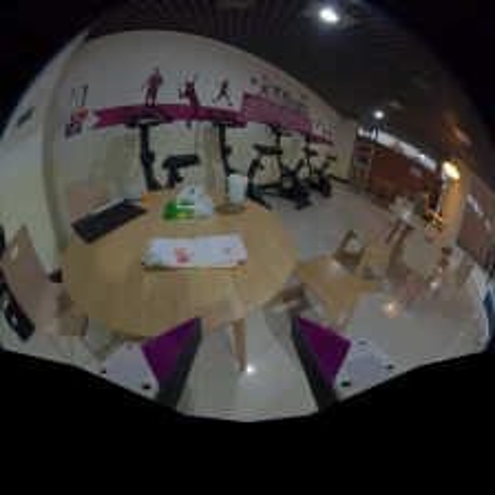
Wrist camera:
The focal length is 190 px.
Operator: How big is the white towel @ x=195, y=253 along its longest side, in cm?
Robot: 28.8cm
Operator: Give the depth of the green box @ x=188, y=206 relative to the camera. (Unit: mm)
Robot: 747mm
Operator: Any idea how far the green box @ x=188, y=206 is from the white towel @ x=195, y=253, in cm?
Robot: 28.7cm
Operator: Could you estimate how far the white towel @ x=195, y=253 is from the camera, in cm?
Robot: 54.2cm
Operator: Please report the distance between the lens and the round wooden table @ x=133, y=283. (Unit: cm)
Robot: 42.2cm
